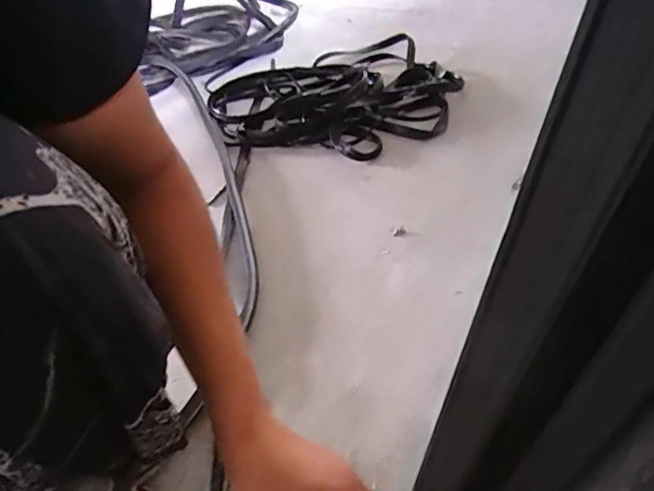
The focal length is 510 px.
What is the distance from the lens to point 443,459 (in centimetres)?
33.5

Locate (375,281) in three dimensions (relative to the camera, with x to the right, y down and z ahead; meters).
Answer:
(0.068, 0.051, 0.713)

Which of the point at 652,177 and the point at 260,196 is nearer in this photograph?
the point at 652,177

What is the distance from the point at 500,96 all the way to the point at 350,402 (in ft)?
2.31

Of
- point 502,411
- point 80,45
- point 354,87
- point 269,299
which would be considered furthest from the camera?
point 354,87

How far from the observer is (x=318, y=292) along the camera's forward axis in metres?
0.72

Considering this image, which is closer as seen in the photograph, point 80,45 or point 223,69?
point 80,45

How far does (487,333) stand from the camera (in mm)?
286

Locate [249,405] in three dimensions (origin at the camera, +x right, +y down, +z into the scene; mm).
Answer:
(-53, 109, 343)

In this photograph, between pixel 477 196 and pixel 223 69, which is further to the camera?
pixel 223 69

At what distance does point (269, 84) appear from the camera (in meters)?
1.16

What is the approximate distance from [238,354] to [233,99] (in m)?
0.96

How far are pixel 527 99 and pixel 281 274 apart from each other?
55.4 cm

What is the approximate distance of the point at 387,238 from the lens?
753 millimetres

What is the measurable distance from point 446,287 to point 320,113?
1.667 ft

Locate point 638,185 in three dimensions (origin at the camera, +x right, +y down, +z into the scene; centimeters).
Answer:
(10.0, -1.9, 16.2)

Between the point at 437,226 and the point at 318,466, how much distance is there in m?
0.52

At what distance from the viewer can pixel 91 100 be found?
10.18 inches

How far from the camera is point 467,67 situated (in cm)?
117.7

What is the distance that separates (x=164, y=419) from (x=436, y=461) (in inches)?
7.86

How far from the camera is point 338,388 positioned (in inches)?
22.71

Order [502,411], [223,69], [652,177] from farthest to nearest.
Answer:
[223,69] → [502,411] → [652,177]

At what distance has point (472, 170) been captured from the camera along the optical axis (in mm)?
898
